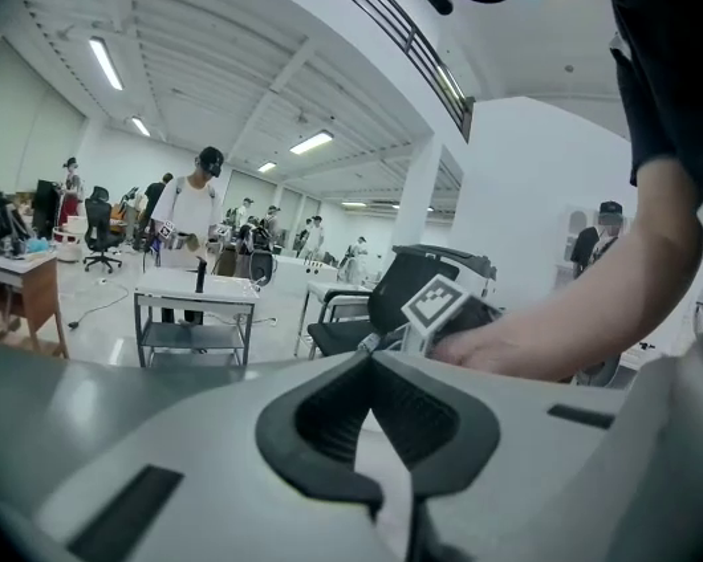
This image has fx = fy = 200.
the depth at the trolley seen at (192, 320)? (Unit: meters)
1.17
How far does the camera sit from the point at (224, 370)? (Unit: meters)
1.19
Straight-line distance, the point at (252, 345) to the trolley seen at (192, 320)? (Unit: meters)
0.87
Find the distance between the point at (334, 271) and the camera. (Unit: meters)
4.57
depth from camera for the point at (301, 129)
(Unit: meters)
2.66
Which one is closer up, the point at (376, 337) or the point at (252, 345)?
point at (376, 337)
